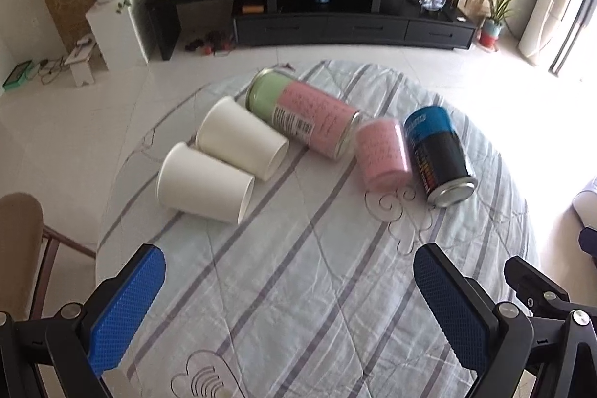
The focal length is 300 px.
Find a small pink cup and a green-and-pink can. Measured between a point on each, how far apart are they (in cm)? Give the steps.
Small pink cup: pixel (382, 154), depth ≈ 30.8 cm
Green-and-pink can: pixel (303, 114), depth ≈ 33.4 cm
Gap in the image plane ≈ 9.4 cm
Depth gap = 33.4 − 30.8 = 2.6 cm
Total distance = √(gap in the image plane² + depth gap²) = √(9.4² + 2.6²) = 9.8 cm
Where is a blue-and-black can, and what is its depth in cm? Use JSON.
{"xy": [440, 156], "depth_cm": 30.3}
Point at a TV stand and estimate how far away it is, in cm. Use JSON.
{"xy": [318, 13], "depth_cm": 153.0}
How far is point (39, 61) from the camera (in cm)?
182.6
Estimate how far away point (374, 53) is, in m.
1.694
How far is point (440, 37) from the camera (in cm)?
165.6
